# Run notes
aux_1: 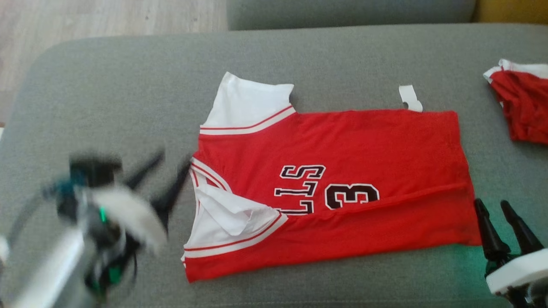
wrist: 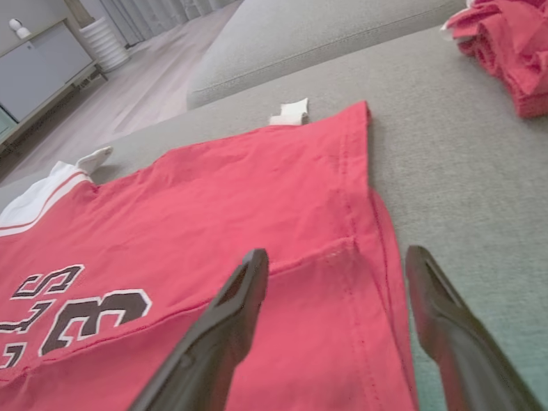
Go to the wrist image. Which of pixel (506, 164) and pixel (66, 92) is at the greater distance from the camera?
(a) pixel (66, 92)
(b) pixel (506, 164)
a
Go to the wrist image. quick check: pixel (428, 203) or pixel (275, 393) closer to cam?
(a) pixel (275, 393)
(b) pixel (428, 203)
a
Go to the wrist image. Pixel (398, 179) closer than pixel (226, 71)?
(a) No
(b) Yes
b
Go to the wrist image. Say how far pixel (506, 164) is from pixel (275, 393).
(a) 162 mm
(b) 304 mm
a
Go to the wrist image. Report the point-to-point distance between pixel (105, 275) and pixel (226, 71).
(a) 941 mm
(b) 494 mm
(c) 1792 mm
b
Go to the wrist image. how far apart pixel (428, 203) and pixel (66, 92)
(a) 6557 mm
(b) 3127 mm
b
